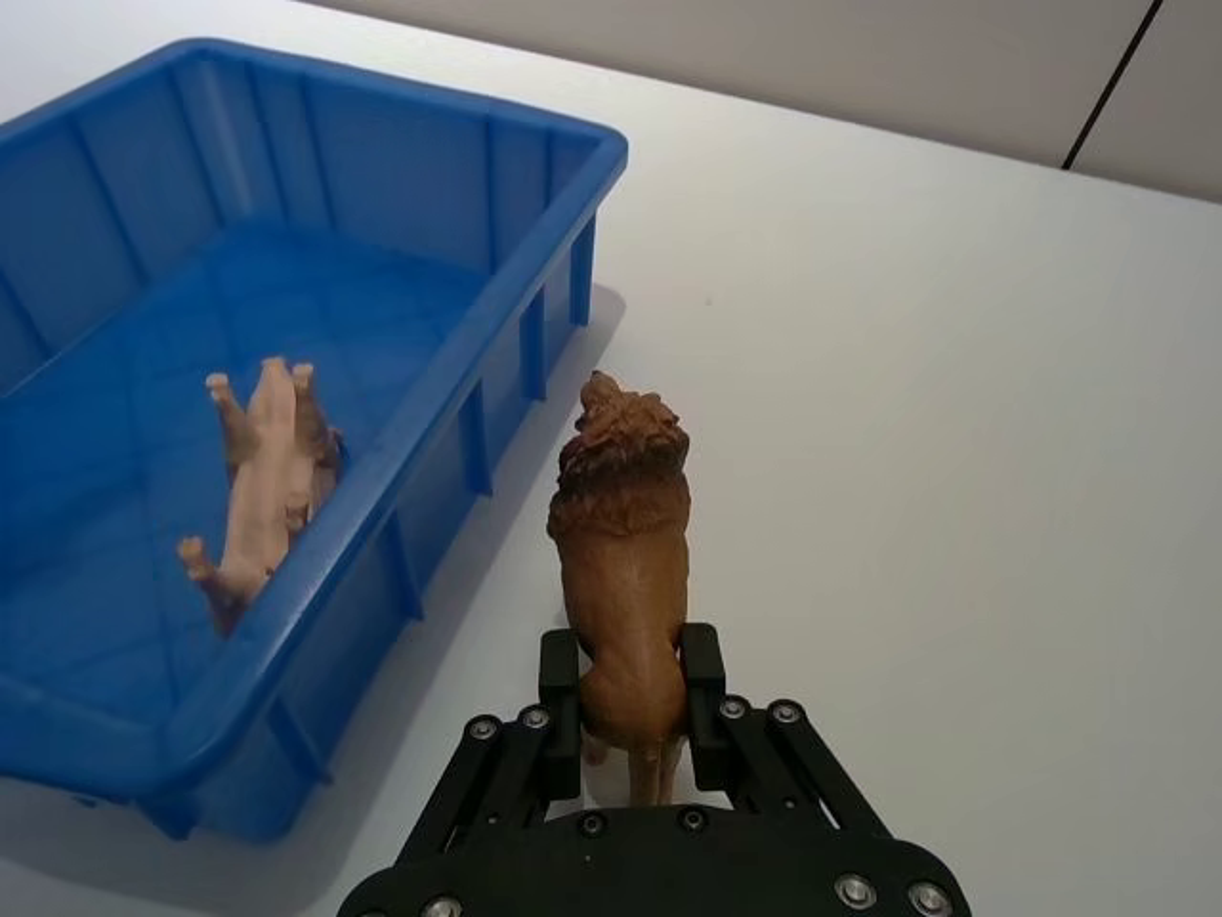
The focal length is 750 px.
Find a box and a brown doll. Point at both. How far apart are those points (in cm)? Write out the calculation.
Box: at (400, 96), depth ≈ 27.3 cm
Brown doll: at (619, 547), depth ≈ 16.5 cm
Gap in the image plane ≈ 17.1 cm
Depth gap = 27.3 − 16.5 = 10.8 cm
Distance = √(gap in the image plane² + depth gap²) = √(17.1² + 10.8²) = 20.2 cm
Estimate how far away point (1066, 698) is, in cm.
21.2
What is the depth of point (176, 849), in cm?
16.7
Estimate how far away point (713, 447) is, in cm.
27.0
